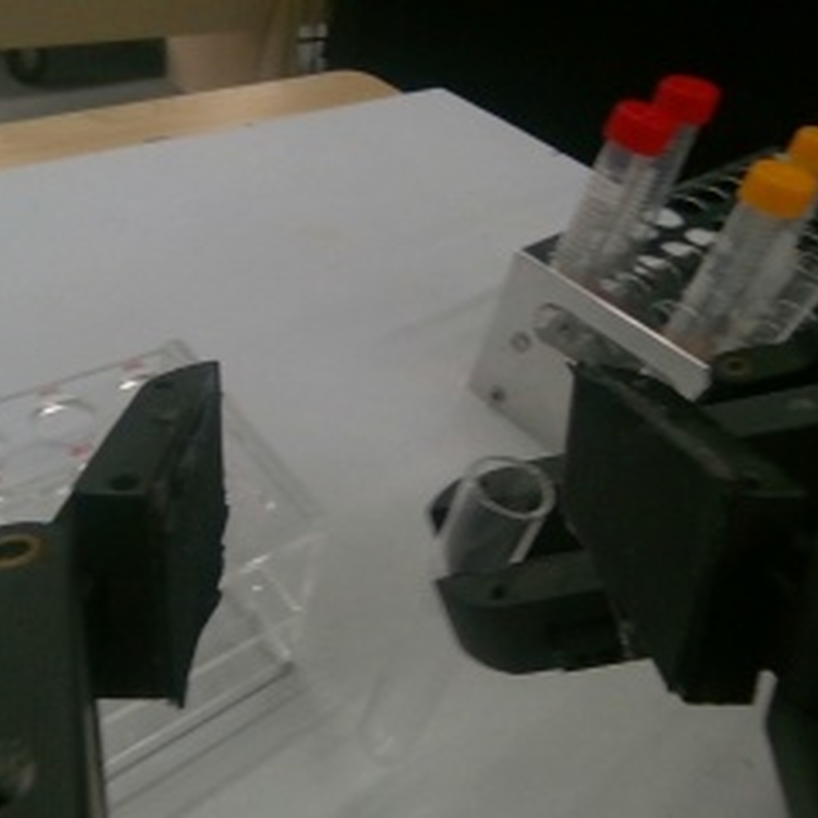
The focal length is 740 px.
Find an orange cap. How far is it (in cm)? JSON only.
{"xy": [778, 185], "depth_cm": 23.7}
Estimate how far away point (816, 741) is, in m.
0.07
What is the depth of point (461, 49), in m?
1.23
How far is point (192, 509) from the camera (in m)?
0.09
